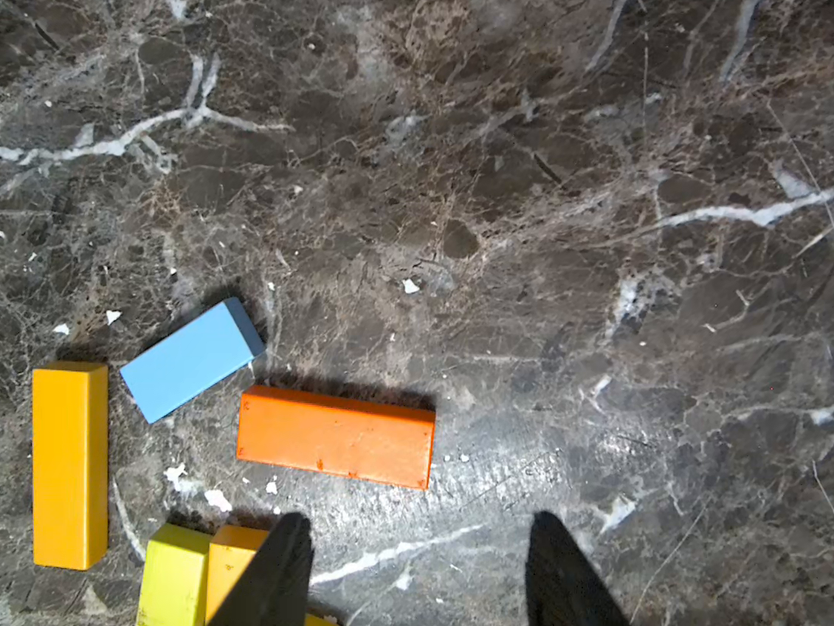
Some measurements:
Please estimate the fingertips' distance from the orange block near (344, 437). Give it in centimeters. Format: JSON
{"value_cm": 13.2}
Is the short light blue block near (216, 345) to your left, gripper-wise? Format: JSON
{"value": true}
how far to the long yellow block near (69, 385) from the fingertips
Give it in centimeters. Format: JSON
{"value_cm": 21.3}
